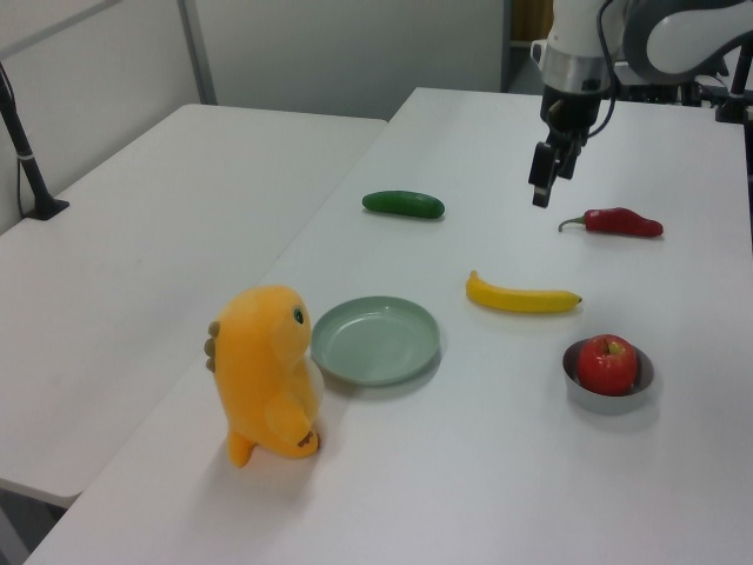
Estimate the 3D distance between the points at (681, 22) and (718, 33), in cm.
4.1
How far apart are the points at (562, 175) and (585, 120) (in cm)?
14.8
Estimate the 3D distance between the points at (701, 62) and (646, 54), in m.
0.060
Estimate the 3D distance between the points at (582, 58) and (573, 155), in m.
0.199
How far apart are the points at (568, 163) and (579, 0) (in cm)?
27.3
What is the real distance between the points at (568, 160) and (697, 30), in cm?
32.2
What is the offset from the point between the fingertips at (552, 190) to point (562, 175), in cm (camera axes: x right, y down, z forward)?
2.3, -2.5, 2.8
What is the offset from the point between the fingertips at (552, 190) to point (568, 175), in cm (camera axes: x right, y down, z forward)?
3.0, -2.4, 2.2
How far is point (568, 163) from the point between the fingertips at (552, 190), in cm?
5.0
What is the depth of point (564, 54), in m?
0.881
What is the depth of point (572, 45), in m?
0.871
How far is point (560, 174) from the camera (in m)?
1.075
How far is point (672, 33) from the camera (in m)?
0.753
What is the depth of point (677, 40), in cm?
75.5
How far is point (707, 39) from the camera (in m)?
0.754
